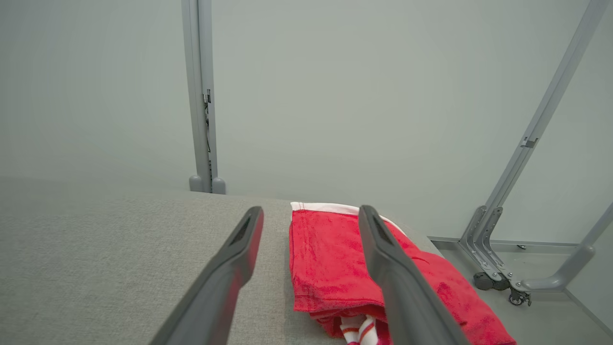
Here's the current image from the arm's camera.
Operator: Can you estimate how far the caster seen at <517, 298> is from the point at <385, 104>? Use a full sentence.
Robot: The segment joining the point at <385, 104> and the caster seen at <517, 298> has a length of 767 millimeters.
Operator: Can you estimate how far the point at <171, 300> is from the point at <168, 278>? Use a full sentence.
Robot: The segment joining the point at <168, 278> and the point at <171, 300> has a length of 31 millimeters.
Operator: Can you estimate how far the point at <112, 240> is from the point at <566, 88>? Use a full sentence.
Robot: The segment joining the point at <566, 88> and the point at <112, 240> has a length of 1210 millimeters.
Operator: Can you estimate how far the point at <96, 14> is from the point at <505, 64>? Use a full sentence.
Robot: The segment joining the point at <505, 64> and the point at <96, 14> has a length of 1121 millimeters.
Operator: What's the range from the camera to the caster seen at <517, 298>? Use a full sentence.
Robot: Relative to the camera, the caster seen at <517, 298> sits at a depth of 749 millimeters.
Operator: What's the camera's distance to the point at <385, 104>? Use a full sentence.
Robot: The z-distance from the camera to the point at <385, 104> is 700 millimeters.
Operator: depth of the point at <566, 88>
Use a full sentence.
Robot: Seen from the camera, the point at <566, 88> lies at a depth of 698 millimeters.
